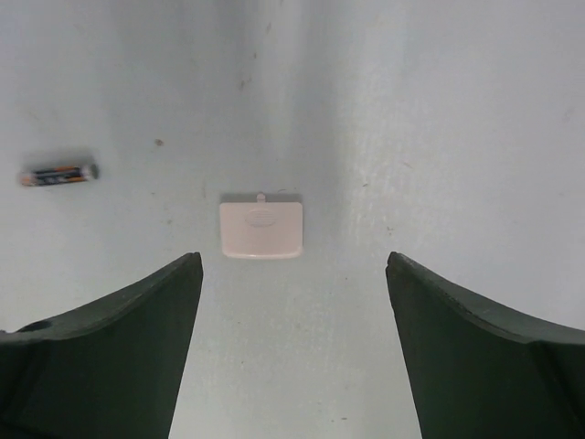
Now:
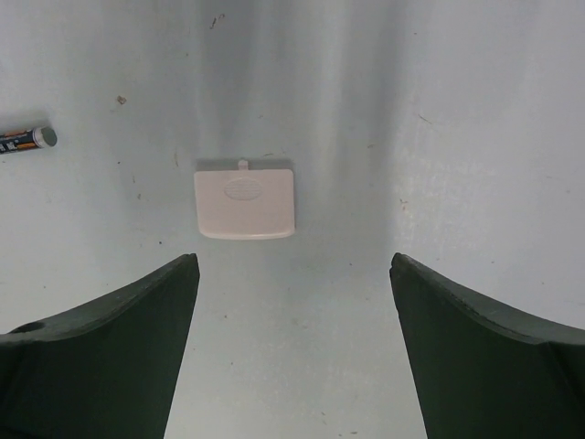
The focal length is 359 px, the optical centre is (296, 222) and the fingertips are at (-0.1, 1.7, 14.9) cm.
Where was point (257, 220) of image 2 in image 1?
[271, 243]
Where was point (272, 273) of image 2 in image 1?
[282, 286]
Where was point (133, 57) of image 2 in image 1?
[172, 108]
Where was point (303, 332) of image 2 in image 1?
[304, 334]
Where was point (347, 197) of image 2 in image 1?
[346, 224]
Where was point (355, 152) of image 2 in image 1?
[352, 189]
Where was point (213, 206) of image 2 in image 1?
[234, 231]
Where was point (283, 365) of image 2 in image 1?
[287, 362]
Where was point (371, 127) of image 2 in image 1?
[366, 170]
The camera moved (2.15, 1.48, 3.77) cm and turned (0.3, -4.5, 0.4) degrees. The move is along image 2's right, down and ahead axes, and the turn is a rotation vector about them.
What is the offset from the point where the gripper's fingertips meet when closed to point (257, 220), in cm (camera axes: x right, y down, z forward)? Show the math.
In image 1: (271, 243)
Lens distortion: small
With the camera's turn undone = (271, 243) rotated by (-0.3, 4.5, -0.4) degrees = (299, 245)
Parallax in x = 299 - 257 = 42 px
Pixels from centre = 299 - 296 = 3 px
Depth = (focal length * move right - pixels from centre * move ahead) / parallax = (359 * 2.15 - 3 * 3.77) / 42 = (771.85 - 11.31) / 42 = 760.54 / 42 = 18.1 cm
Right of the camera = (x - centre x) * depth / focal length = (257 - 296) * 18.1 / 359 = -2.0 cm
Down from the camera = (y - centre y) * depth / focal length = (220 - 222) * 18.1 / 359 = -0.1 cm
Offset = (right, down, depth) - fingertips = (-2.0, -0.1, 18.1) - (-0.1, 1.7, 14.9) = (-1.9, -1.8, 3.2) cm
Is that point where the fingertips would close? no
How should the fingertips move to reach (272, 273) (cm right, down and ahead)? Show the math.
In image 1: (282, 286)
Lens distortion: small
With the camera's turn undone = (282, 286) rotated by (-0.3, 4.5, -0.4) degrees = (311, 288)
Parallax in x = 311 - 272 = 39 px
Pixels from centre = 311 - 296 = 15 px
Depth = (focal length * move right - pixels from centre * move ahead) / parallax = (359 * 2.15 - 15 * 3.77) / 39 = (771.85 - 56.55) / 39 = 715.3 / 39 = 18.3 cm
Right of the camera = (x - centre x) * depth / focal length = (272 - 296) * 18.3 / 359 = -1.2 cm
Down from the camera = (y - centre y) * depth / focal length = (273 - 222) * 18.3 / 359 = 2.6 cm
Offset = (right, down, depth) - fingertips = (-1.2, 2.6, 18.3) - (-0.1, 1.7, 14.9) = (-1.1, 0.9, 3.4) cm
Is that point where the fingertips would close? no
